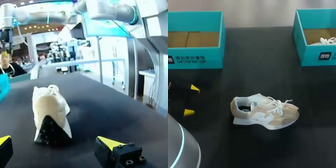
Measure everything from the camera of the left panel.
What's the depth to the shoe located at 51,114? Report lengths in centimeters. Looks like 23.1 cm.
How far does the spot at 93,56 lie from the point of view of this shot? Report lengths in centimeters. Looks like 334.4 cm.
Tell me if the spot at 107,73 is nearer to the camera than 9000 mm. yes
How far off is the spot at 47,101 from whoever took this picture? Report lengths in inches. It's about 9.0 in away.
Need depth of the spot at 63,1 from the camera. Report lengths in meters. Maybe 6.495 m.
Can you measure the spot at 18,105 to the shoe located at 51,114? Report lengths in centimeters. Straight line: 35.4 cm.
